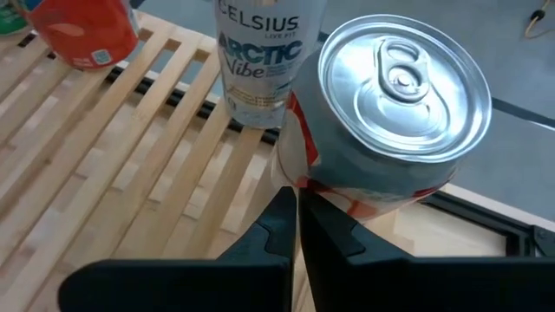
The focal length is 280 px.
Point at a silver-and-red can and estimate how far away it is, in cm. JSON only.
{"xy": [391, 130], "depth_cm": 8.7}
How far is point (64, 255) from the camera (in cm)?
17.3
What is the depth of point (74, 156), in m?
0.194
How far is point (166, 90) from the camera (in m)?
0.222
